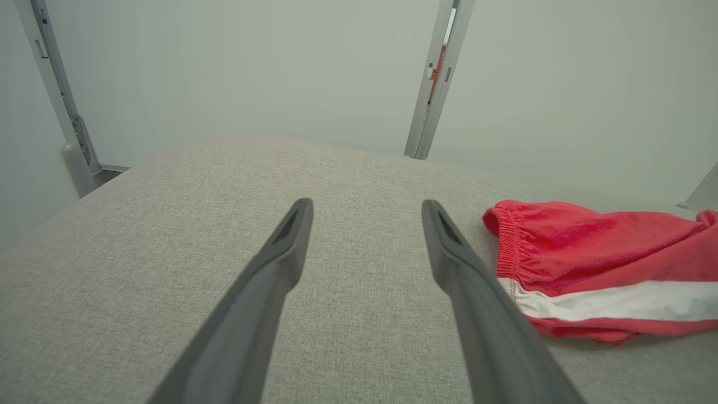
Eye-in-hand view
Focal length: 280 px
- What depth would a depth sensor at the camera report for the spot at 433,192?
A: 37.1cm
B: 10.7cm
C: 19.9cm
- A
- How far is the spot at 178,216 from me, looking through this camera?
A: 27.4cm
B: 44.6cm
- A
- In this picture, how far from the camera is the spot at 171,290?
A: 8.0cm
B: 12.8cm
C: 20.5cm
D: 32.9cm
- C
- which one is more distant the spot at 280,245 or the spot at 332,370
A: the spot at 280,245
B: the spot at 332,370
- B
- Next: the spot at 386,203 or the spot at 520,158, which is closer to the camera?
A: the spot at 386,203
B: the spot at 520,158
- A
